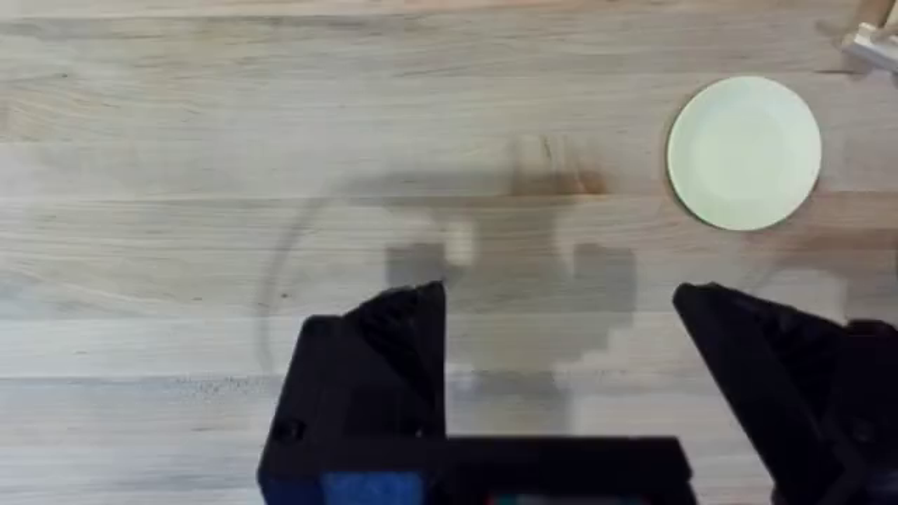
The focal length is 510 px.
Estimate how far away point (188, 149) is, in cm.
39.2
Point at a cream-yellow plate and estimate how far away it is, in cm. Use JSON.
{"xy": [742, 152], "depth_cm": 38.7}
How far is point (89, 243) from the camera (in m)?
0.40
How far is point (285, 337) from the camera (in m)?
0.40
